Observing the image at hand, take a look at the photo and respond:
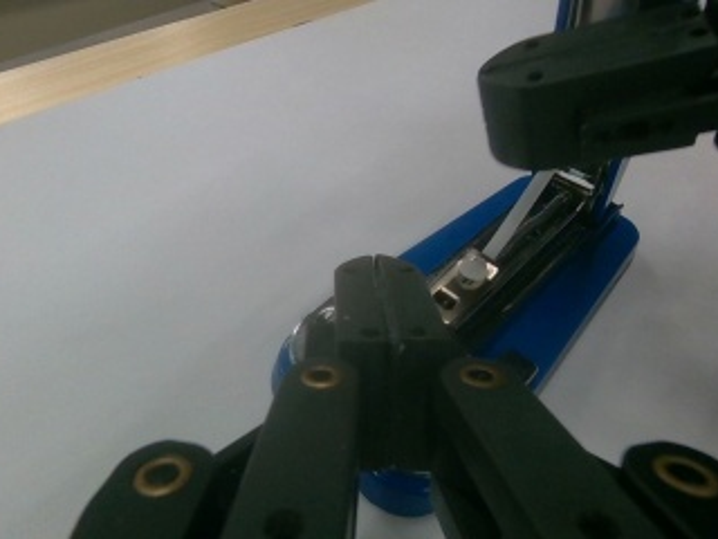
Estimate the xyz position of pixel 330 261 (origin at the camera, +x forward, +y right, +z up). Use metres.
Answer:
(0.166, -0.010, 0.003)

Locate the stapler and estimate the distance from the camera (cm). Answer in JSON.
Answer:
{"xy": [568, 286], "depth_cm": 15.2}

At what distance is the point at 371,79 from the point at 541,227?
0.15 meters

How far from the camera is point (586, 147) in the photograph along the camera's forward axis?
9.9 centimetres

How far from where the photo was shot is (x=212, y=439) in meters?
0.12

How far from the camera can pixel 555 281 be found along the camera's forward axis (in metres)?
0.15

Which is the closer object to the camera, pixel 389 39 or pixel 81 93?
pixel 81 93

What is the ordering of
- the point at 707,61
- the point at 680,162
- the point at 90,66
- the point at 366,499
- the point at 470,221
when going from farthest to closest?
the point at 90,66, the point at 680,162, the point at 470,221, the point at 366,499, the point at 707,61

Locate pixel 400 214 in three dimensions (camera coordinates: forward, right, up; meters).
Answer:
(0.186, 0.015, 0.021)

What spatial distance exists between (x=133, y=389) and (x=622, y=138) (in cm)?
12.9

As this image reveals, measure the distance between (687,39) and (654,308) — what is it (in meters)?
0.10

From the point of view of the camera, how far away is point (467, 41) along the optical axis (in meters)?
0.30

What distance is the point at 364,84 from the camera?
25.3 centimetres

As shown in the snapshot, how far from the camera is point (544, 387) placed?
5.50 inches

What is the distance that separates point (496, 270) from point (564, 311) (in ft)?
0.11

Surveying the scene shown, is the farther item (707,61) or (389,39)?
(389,39)

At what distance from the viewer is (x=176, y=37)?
32.3cm

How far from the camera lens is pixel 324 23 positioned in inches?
11.96
